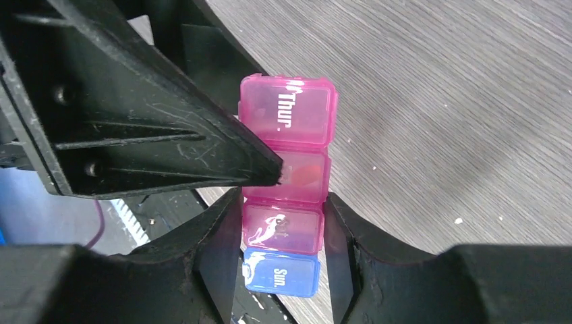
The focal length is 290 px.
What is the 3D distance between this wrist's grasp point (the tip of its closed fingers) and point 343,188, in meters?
0.144

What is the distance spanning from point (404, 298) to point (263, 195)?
0.088 meters

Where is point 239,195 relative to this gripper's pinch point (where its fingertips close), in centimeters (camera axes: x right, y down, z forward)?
(-1.9, -0.2, -1.6)

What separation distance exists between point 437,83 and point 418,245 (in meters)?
0.140

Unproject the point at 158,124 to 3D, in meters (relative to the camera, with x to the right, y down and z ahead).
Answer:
(-0.048, -0.014, 0.107)

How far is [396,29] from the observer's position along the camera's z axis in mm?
255

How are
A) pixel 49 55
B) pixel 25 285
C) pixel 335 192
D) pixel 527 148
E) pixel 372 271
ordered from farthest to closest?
pixel 335 192 > pixel 527 148 > pixel 49 55 > pixel 372 271 > pixel 25 285

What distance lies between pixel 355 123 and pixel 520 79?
128 mm

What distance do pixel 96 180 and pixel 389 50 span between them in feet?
0.800

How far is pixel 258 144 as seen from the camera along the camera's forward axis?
11.3cm

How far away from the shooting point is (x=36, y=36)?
85 mm

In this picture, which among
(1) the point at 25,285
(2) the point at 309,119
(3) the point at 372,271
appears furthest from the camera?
(2) the point at 309,119

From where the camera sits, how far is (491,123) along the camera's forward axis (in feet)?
0.745

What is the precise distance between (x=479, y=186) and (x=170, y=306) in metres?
0.248

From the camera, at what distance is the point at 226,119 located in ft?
0.350

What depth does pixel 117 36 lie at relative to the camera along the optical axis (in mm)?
85

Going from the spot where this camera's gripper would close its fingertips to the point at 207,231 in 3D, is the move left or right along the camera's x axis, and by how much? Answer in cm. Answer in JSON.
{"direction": "left", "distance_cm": 2.1}

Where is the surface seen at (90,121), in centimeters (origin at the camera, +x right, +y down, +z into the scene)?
(-7.3, -1.5, 10.6)

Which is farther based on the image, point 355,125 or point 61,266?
point 355,125

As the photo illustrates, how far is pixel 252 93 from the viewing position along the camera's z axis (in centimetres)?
11.9

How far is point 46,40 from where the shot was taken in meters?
0.088

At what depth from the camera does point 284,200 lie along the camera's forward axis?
5.24 inches

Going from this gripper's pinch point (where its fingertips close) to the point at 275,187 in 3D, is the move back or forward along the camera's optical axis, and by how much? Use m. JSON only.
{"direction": "back", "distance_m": 0.018}

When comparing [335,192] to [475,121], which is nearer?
[475,121]

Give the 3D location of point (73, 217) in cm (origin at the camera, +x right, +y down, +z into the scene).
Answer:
(-35.4, 9.0, 47.7)

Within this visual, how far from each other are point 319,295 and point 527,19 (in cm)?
29.4

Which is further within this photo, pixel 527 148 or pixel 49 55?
pixel 527 148
